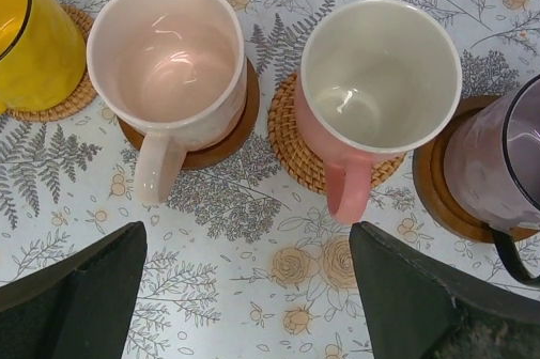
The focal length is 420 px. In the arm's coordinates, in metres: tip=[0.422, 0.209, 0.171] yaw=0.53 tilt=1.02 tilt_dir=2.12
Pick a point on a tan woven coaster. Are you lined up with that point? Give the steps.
Tan woven coaster: at (302, 164)
Going straight down, the gripper lands at: (256, 237)
Gap right in the image: about 0.033 m
Gap up in the image: about 0.054 m
Image right, in the arm's axes = (cos(yaw), sin(yaw)) = (cos(0.53), sin(0.53)) = (0.863, 0.506)
Image up, in the arm's axes = (-sin(yaw), cos(yaw)) = (-0.506, 0.863)
Move = gap right * image right + gap up * image up = 0.033 * (0.863, 0.506) + 0.054 * (-0.506, 0.863) = (0.001, 0.063) m
Target = tip + move = (0.422, 0.209) + (0.001, 0.063) = (0.423, 0.272) m
Distance to move = sqrt(0.001^2 + 0.063^2) = 0.063 m
Lined up (within 0.02 m)? 0.063 >= 0.02, so no
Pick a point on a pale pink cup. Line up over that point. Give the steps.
Pale pink cup: at (380, 84)
Going straight down, the gripper lands at: (256, 237)
Gap right in the image: about 0.085 m
Gap up in the image: about 0.104 m
Image right, in the arm's axes = (cos(yaw), sin(yaw)) = (cos(0.53), sin(0.53)) = (0.863, 0.506)
Image up, in the arm's axes = (-sin(yaw), cos(yaw)) = (-0.506, 0.863)
Move = gap right * image right + gap up * image up = 0.085 * (0.863, 0.506) + 0.104 * (-0.506, 0.863) = (0.021, 0.133) m
Target = tip + move = (0.422, 0.209) + (0.021, 0.133) = (0.443, 0.342) m
Distance to move = sqrt(0.021^2 + 0.133^2) = 0.135 m
Lined up before the move (within 0.02 m)? 0.135 >= 0.02, so no
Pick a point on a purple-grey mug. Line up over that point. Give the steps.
Purple-grey mug: at (515, 181)
Going straight down, the gripper lands at: (256, 237)
Gap right in the image: about 0.137 m
Gap up in the image: about 0.028 m
Image right, in the arm's axes = (cos(yaw), sin(yaw)) = (cos(0.53), sin(0.53)) = (0.863, 0.506)
Image up, in the arm's axes = (-sin(yaw), cos(yaw)) = (-0.506, 0.863)
Move = gap right * image right + gap up * image up = 0.137 * (0.863, 0.506) + 0.028 * (-0.506, 0.863) = (0.104, 0.093) m
Target = tip + move = (0.422, 0.209) + (0.104, 0.093) = (0.526, 0.302) m
Distance to move = sqrt(0.104^2 + 0.093^2) = 0.140 m
Lined up before the move (within 0.02 m)? 0.140 >= 0.02, so no
